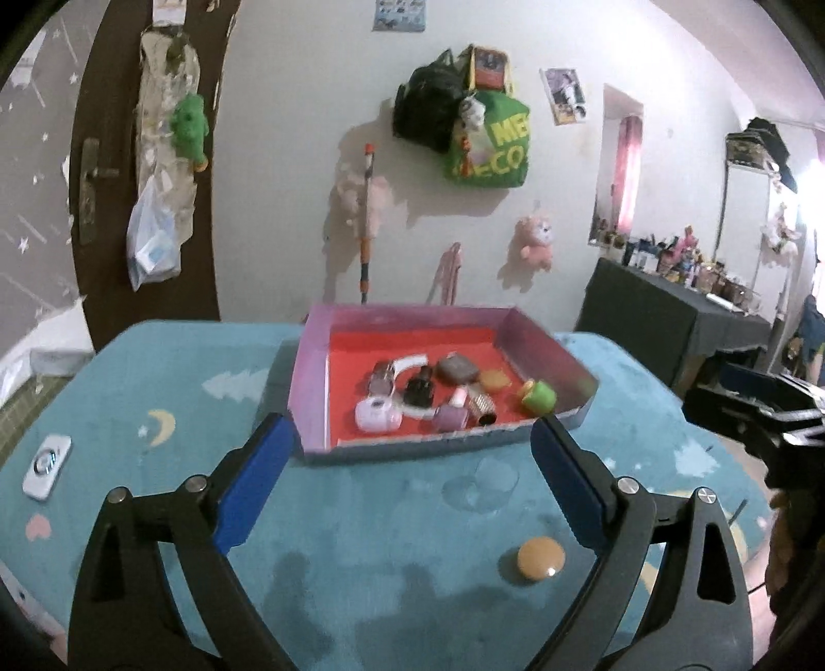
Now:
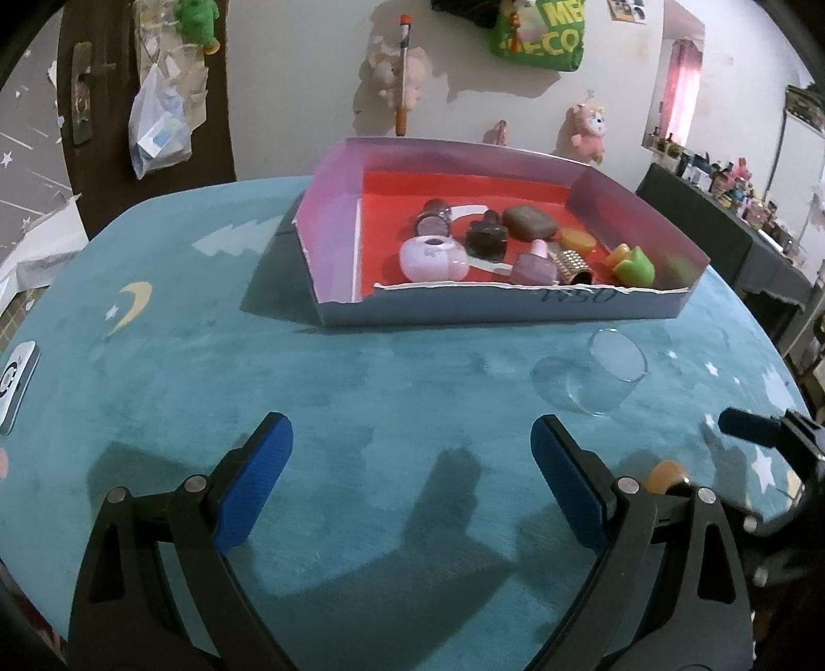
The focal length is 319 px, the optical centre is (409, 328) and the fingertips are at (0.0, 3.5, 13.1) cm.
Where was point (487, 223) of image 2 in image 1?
[420, 379]
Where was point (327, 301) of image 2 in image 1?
[309, 449]
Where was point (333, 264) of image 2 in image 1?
[311, 419]
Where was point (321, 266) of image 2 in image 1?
[303, 422]
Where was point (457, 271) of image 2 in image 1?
[393, 424]
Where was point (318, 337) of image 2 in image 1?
[303, 469]
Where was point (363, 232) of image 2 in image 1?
[330, 386]
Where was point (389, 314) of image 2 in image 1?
[347, 457]
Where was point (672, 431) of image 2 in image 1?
[555, 517]
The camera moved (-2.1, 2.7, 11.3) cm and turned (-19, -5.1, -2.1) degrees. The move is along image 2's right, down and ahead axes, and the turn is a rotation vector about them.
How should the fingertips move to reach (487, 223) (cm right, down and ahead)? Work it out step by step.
Same point in image 1: (420, 379)
Lens distortion: too large to triangulate
Estimated depth ≈ 25.8 cm
Right of the camera ≈ 6.7 cm
Down from the camera ≈ -9.1 cm
Offset = (right, down, depth) - fingertips = (6.7, -9.1, 25.8) - (0.0, 3.5, 13.1) = (6.7, -12.6, 12.7) cm
Would the fingertips close on that exact spot? no
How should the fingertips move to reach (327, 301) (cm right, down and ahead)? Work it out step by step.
Same point in image 1: (309, 449)
Lens distortion: too large to triangulate
Estimated depth ≈ 17.0 cm
Right of the camera = (x - centre x) × depth / focal length = (327 - 409) × 17.0 / 319 = -4.4 cm
Down from the camera = (y - centre y) × depth / focal length = (301 - 328) × 17.0 / 319 = -1.4 cm
Offset = (right, down, depth) - fingertips = (-4.4, -1.4, 17.0) - (0.0, 3.5, 13.1) = (-4.4, -4.9, 3.9) cm
Would the fingertips close on that exact spot? no
